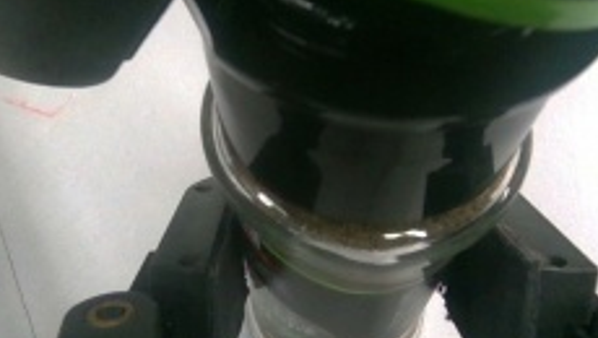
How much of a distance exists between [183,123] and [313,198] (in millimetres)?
116

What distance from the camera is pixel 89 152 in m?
0.16

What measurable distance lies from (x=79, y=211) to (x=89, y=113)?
0.03 m

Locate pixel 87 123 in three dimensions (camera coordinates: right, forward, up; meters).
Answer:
(-0.063, 0.168, 0.014)

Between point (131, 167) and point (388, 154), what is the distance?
123 mm

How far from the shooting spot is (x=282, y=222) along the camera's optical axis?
6.3 cm

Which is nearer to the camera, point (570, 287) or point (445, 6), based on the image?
point (445, 6)

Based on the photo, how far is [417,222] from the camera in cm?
6.2

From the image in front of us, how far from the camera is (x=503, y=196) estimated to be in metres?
0.07

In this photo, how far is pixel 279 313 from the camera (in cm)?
9.0

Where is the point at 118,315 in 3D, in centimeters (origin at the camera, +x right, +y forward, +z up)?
(-2.1, 6.5, -1.7)

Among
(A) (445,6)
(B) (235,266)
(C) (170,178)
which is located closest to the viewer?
(A) (445,6)

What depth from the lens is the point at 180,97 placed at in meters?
0.17

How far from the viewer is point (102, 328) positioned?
6.2 cm

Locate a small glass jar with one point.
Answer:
[357, 266]

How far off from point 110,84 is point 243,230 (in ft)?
0.36

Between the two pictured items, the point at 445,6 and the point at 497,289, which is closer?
the point at 445,6

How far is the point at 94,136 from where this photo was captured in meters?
0.17
